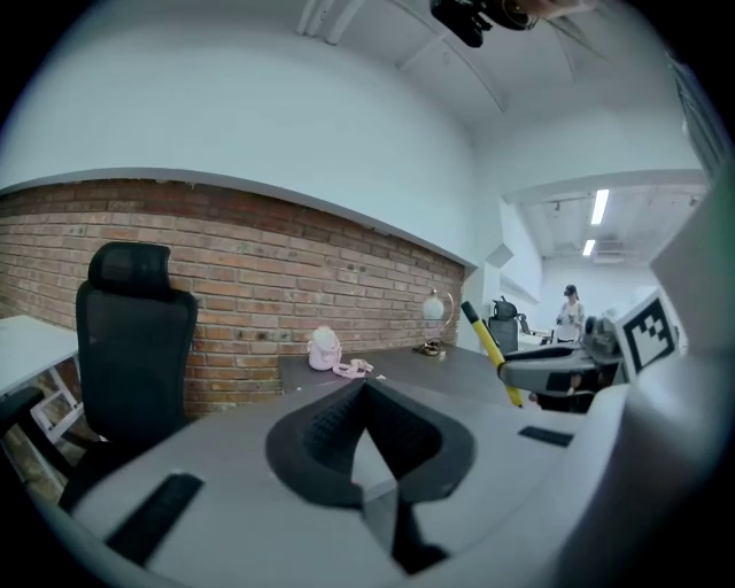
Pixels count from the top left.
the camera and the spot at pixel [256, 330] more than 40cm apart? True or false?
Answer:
true
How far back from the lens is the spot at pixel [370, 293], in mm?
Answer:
929mm
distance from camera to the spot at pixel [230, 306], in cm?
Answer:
58.0cm
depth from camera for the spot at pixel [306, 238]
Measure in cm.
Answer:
73.4cm
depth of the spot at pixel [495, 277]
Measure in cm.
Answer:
144.2cm
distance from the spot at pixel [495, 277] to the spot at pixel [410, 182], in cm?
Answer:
122.9cm
